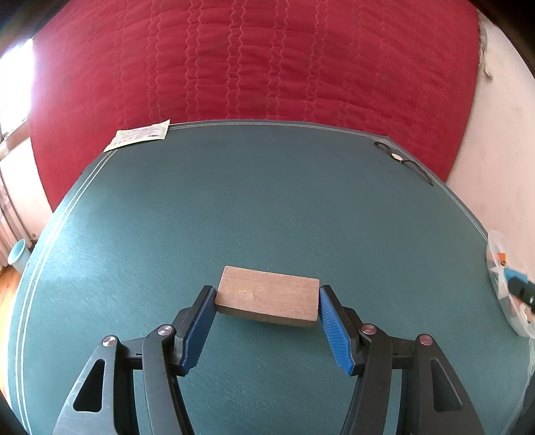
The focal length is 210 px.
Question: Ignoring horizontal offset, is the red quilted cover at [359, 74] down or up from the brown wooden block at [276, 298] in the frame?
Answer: up

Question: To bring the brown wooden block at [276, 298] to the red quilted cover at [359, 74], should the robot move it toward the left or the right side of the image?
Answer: right

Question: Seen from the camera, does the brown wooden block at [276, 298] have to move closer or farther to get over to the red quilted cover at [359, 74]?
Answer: farther

